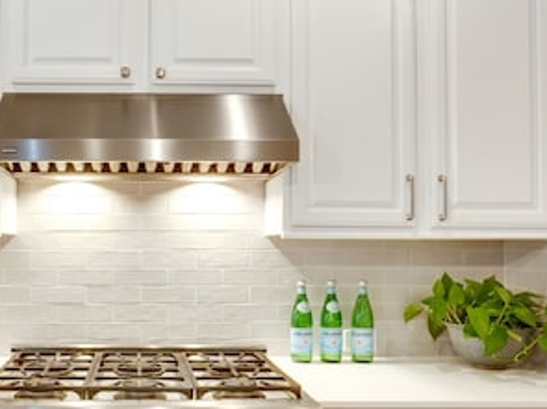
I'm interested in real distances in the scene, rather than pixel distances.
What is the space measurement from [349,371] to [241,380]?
52cm

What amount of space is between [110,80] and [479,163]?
50.7 inches

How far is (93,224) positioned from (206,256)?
0.45m

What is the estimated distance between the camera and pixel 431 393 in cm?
211

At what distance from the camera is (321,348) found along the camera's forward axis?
252 centimetres

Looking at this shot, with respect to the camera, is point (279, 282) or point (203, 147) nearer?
point (203, 147)

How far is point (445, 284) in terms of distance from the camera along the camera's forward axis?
8.11 ft

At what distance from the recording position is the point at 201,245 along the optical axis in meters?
2.55

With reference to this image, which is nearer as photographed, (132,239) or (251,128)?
(251,128)

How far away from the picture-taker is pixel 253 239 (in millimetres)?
2586

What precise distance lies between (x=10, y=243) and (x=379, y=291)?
144 cm

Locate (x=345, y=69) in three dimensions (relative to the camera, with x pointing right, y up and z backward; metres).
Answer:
(0.23, 0.46, -2.36)

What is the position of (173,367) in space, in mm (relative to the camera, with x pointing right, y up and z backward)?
(-341, -558, -2214)

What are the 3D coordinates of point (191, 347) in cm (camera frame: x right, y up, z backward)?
(-31, -54, -248)

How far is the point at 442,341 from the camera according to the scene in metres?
2.73

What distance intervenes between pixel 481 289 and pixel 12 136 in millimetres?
1676

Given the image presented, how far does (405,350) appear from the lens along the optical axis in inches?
106

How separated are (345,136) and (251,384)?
900mm

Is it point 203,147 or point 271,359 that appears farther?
point 271,359

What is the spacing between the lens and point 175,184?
2.54m

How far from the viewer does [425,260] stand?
272 centimetres
